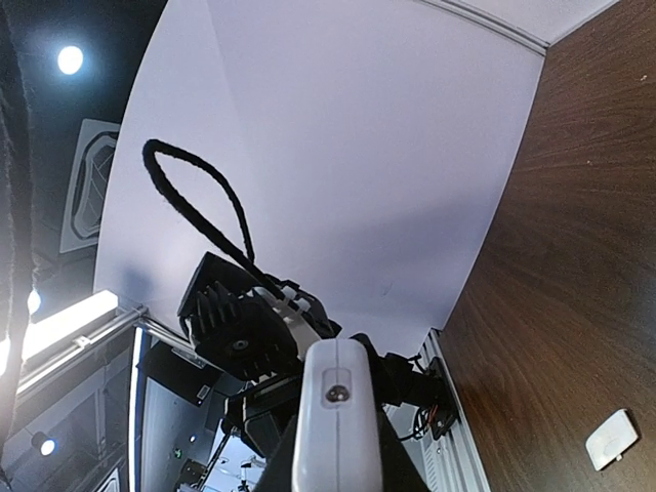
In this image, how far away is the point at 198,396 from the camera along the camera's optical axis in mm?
847

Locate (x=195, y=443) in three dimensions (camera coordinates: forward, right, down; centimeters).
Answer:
(427.9, -202.7, 293.9)

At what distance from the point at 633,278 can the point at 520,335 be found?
0.197 m

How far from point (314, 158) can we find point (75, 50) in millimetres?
1902

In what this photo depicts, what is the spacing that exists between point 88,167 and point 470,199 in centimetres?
224.1

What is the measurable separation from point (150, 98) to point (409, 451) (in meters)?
0.986

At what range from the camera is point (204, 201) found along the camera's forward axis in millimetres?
775

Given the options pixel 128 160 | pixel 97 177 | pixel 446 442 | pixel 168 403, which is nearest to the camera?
pixel 446 442

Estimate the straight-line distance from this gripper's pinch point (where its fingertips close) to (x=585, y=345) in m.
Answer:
0.323

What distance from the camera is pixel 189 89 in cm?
72.4

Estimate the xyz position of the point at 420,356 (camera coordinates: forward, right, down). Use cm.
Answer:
(75.8, 20.3, 25.9)

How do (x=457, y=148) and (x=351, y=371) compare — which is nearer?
(x=351, y=371)

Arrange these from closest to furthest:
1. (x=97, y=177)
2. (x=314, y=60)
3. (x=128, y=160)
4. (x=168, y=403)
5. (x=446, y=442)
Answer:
(x=446, y=442) < (x=314, y=60) < (x=128, y=160) < (x=97, y=177) < (x=168, y=403)

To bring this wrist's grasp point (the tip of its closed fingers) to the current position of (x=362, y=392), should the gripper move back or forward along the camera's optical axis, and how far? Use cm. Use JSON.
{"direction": "back", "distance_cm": 2.0}

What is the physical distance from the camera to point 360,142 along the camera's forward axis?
0.716 metres

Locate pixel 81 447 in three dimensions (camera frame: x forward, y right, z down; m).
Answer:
(2.679, -2.778, 2.248)

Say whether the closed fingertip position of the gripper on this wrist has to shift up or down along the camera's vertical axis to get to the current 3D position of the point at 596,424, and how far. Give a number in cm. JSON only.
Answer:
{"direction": "down", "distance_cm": 10.7}

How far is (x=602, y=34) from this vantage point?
365 mm

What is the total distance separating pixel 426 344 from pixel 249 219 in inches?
19.73

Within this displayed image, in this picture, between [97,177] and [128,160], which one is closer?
[128,160]

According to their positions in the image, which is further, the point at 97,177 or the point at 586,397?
the point at 97,177

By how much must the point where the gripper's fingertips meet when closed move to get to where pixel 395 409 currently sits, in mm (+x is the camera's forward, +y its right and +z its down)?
(675, 149, 345)

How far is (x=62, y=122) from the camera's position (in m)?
1.558

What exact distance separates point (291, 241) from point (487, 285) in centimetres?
42.3

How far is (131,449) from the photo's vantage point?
335.3 cm

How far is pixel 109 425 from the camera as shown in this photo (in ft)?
10.249

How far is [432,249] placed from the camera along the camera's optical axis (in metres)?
0.742
